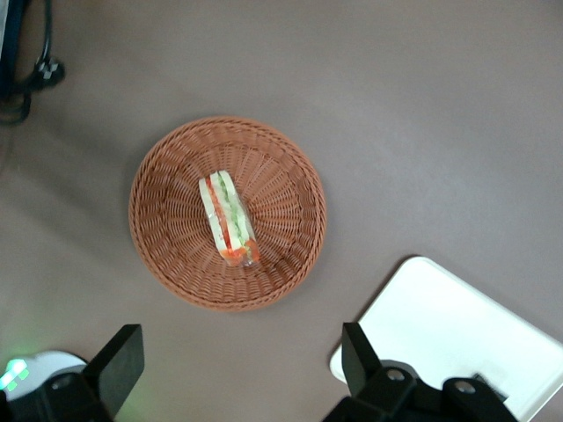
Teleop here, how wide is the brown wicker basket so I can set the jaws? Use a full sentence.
In reality, the brown wicker basket is 0.289 metres wide.

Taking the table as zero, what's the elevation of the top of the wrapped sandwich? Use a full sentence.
The top of the wrapped sandwich is 0.133 metres above the table.

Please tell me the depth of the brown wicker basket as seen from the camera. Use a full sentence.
In this image, the depth of the brown wicker basket is roughly 0.537 metres.

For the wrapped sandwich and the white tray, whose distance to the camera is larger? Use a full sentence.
Of the pair the wrapped sandwich and the white tray, the one farther out is the white tray.

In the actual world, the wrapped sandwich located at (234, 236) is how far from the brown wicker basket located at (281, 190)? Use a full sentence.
distance from the wrapped sandwich located at (234, 236) to the brown wicker basket located at (281, 190) is roughly 0.133 metres

